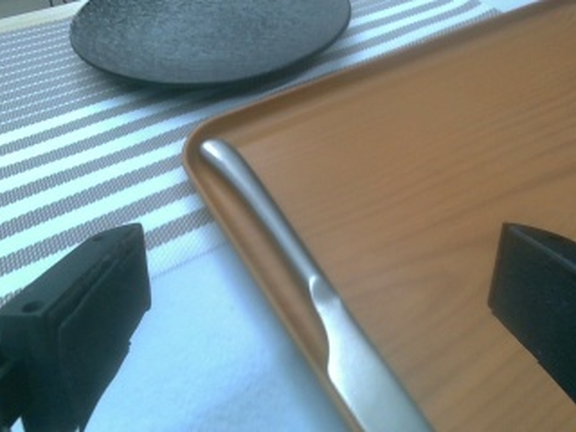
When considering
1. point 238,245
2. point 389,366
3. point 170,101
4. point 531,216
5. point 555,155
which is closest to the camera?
point 389,366

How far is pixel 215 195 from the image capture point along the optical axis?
0.20m

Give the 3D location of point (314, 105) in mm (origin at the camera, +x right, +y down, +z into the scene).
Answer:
(16, -69, 245)

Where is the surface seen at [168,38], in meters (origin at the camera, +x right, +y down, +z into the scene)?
(-0.090, -0.133, 0.290)

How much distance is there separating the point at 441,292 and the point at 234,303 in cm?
8.7

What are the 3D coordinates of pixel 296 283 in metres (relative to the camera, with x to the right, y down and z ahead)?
(0.003, 0.029, 0.166)

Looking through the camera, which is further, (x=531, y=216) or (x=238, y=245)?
(x=531, y=216)

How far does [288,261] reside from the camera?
0.17 metres

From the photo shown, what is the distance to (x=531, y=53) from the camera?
287 millimetres

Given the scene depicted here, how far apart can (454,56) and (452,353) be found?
0.724ft

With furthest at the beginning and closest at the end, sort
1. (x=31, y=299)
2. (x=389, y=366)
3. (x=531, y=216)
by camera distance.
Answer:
1. (x=531, y=216)
2. (x=389, y=366)
3. (x=31, y=299)

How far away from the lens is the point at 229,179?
0.660 feet

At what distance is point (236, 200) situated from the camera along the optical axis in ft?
0.64

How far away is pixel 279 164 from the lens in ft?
0.70

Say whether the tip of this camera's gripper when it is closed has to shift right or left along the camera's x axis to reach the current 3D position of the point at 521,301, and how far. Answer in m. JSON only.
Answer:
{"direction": "right", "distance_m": 0.044}

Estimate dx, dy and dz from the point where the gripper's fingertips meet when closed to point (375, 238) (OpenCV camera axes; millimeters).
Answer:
(33, 3, 68)

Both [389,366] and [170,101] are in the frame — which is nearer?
[389,366]

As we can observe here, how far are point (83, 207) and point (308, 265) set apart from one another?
4.68 inches

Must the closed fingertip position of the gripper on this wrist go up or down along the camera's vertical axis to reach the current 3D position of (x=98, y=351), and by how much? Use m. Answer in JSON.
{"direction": "down", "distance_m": 0.017}

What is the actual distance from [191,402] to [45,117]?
20.5 cm

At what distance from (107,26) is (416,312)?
296 mm

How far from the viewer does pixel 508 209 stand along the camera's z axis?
192mm

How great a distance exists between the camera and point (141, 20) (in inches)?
11.95

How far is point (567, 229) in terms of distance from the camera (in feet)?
0.61

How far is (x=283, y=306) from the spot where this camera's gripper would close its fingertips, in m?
0.05

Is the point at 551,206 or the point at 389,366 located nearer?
the point at 389,366

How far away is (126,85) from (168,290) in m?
0.17
